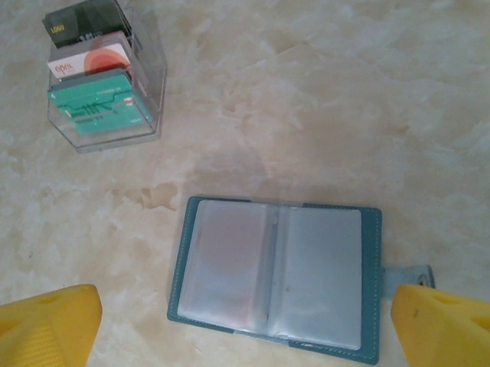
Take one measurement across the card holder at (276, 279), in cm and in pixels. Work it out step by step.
Physical span ≈ 10.3 cm
Opposite edges: (288, 344), (319, 204)
Apparent span = √((319 − 288)² + (344 − 204)²) = 143 px
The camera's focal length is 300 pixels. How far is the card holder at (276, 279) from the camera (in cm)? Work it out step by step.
Depth = focal length × physical span ÷ apparent span = 300 × 10.3 ÷ 143 = 21.6 cm
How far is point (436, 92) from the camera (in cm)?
24.3
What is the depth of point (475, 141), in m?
0.222
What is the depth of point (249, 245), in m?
0.233
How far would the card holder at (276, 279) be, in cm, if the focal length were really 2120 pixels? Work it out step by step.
Depth = focal length × physical span ÷ apparent span = 2120 × 10.3 ÷ 143 = 152.7 cm
